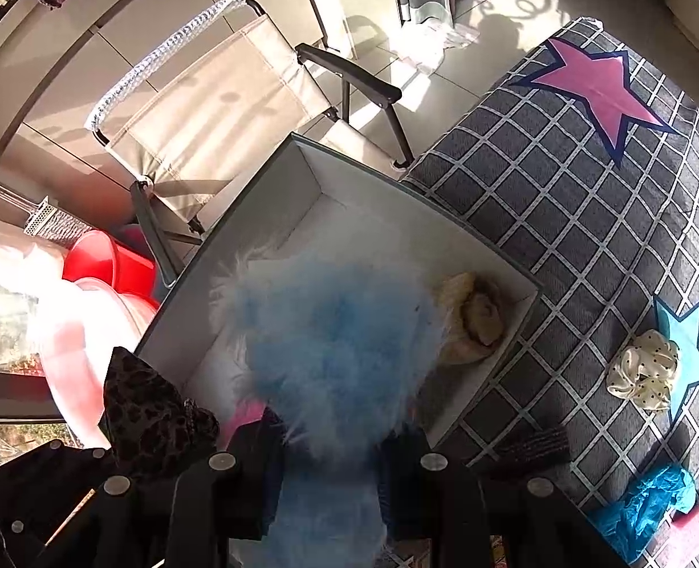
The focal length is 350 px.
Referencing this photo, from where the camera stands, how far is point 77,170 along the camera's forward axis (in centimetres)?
73.6

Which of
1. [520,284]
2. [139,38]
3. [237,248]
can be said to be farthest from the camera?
[139,38]

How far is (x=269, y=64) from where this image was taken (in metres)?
0.591

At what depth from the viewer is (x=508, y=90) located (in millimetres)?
327

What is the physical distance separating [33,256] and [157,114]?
1.931 ft

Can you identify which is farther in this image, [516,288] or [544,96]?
[544,96]

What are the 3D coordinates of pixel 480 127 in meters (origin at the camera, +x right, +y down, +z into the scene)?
(0.137, -0.162, 0.320)

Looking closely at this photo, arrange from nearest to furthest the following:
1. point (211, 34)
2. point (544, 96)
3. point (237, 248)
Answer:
1. point (237, 248)
2. point (544, 96)
3. point (211, 34)

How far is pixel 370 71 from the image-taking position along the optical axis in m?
1.085

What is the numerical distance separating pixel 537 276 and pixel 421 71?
1057 millimetres

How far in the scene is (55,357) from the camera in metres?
0.577

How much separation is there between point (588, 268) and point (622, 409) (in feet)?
0.446

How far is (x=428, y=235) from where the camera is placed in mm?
257

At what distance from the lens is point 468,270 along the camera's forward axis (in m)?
0.255

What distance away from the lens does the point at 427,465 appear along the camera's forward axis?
0.249 ft

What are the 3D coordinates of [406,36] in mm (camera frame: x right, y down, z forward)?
(229, -948, 1092)

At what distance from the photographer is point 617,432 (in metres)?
0.232

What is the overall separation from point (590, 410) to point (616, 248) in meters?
0.155

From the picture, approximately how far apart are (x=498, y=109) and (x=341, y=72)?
33.9 centimetres

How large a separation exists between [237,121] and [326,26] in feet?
2.350

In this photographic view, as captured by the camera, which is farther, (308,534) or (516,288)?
(516,288)

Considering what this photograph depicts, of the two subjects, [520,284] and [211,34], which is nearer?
[520,284]

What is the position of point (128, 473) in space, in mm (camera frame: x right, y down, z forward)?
(-95, 81, 113)
